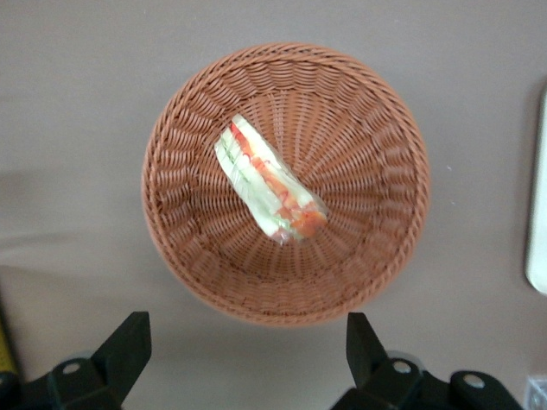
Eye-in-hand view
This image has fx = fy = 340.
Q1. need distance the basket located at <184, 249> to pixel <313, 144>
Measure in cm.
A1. 18.3 centimeters

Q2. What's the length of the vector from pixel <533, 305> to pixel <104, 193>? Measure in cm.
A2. 55.4 centimeters

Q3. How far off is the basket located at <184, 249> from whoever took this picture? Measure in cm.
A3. 37.1 centimeters

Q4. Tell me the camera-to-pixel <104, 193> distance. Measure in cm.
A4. 39.7 centimeters

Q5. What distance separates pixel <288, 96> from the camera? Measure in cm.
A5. 36.2 centimeters

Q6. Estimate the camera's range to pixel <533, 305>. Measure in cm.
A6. 42.3 centimeters

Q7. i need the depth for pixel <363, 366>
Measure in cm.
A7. 11.8 centimeters

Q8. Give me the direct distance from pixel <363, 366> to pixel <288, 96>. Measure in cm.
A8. 30.1 centimeters

